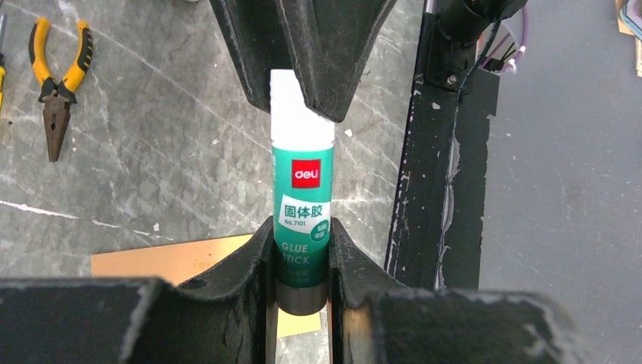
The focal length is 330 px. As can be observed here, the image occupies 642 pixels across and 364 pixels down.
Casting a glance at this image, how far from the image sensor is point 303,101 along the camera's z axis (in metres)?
0.086

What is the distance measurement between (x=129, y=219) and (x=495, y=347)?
1.244 ft

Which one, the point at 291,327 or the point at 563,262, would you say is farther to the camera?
the point at 563,262

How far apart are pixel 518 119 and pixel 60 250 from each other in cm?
58.0

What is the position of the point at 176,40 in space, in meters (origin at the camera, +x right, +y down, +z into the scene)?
(-0.175, -0.175, 0.395)

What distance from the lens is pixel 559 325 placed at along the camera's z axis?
31 mm

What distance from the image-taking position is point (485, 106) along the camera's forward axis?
0.454 m

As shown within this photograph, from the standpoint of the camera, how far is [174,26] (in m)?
0.399

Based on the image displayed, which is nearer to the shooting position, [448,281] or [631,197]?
[448,281]

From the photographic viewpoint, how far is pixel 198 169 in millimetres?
366

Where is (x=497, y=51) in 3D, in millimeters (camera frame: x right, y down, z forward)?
(263, -197, 480)

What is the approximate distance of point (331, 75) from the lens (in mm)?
83

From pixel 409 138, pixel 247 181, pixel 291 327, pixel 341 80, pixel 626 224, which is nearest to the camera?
pixel 341 80

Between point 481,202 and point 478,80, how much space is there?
0.176 meters

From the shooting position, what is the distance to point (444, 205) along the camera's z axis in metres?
0.409

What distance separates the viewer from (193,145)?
37.1 cm

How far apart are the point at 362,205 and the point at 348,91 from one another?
12.24 inches

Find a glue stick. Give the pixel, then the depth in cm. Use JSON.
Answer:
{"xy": [303, 197], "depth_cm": 10.0}
